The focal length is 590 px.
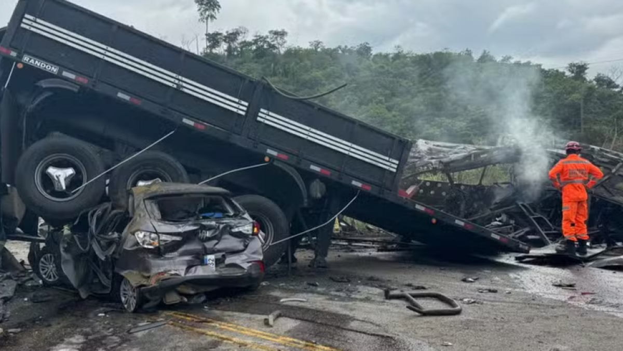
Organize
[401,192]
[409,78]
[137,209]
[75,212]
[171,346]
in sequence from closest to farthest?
[171,346] < [137,209] < [75,212] < [401,192] < [409,78]

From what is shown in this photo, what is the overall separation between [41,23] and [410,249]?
24.8 ft

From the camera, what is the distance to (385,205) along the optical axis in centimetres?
895

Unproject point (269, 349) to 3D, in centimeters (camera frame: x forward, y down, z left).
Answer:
(459, 134, 33)

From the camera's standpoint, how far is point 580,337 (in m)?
4.91

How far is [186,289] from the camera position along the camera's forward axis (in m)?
5.84

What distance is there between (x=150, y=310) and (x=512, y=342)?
3422 mm

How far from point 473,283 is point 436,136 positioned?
1626cm

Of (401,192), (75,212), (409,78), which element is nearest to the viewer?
(75,212)

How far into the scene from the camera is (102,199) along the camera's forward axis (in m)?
7.63

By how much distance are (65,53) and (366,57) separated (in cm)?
3181

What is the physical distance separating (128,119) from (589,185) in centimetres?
709

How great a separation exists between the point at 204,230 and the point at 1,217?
3227 mm

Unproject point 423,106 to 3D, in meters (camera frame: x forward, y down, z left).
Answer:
(27.16, -3.14, -5.15)

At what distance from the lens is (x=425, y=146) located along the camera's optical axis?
1095 cm

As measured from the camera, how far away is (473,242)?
9758mm

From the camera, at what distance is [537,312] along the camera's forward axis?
19.4ft

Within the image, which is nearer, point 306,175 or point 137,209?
point 137,209

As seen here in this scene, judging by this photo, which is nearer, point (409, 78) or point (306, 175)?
point (306, 175)

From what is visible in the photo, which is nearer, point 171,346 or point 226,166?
point 171,346

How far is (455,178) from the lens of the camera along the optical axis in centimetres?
1154

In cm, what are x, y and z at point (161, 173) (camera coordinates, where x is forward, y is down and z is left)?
(785, -3, 199)

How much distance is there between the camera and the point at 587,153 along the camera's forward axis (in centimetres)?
1039
